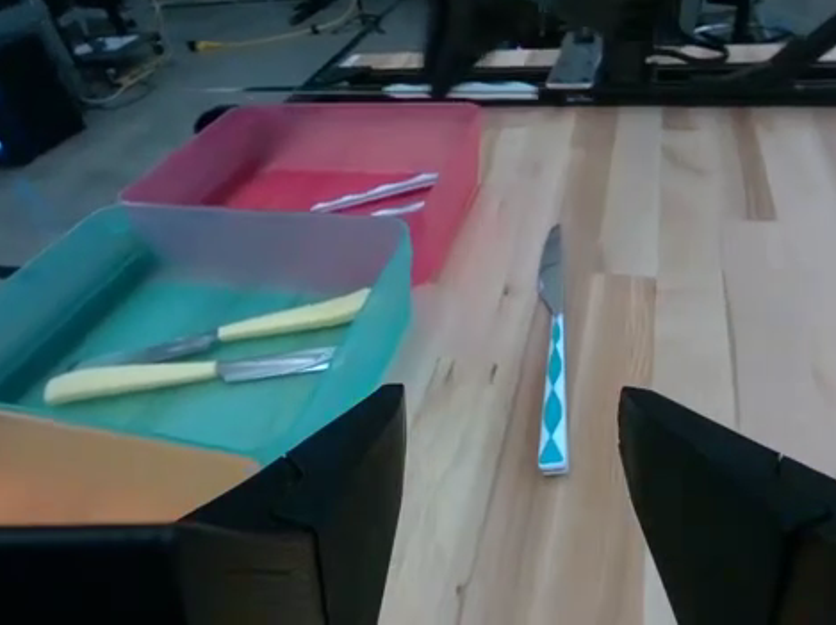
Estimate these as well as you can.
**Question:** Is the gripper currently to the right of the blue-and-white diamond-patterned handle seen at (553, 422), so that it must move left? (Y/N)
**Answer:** N.

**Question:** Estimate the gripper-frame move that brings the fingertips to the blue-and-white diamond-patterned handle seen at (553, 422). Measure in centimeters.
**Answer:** Right by 4 centimeters, down by 10 centimeters, forward by 17 centimeters.

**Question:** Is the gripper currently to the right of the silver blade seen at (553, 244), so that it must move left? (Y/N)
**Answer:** N.

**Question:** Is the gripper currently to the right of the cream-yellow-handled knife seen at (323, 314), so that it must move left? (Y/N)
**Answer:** Y.

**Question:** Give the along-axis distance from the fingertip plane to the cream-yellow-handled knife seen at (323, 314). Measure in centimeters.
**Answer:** 26 centimeters.

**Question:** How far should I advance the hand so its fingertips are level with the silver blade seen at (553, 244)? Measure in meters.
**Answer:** 0.34 meters.

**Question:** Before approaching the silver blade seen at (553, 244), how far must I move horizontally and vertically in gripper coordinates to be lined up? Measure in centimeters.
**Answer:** Right by 6 centimeters, down by 5 centimeters.

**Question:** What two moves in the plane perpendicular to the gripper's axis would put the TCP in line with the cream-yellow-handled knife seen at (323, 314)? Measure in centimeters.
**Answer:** Left by 10 centimeters, down by 8 centimeters.

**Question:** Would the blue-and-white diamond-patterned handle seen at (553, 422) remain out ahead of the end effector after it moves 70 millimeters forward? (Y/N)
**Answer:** Y.

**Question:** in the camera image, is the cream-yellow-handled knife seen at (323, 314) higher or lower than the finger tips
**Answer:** Higher.

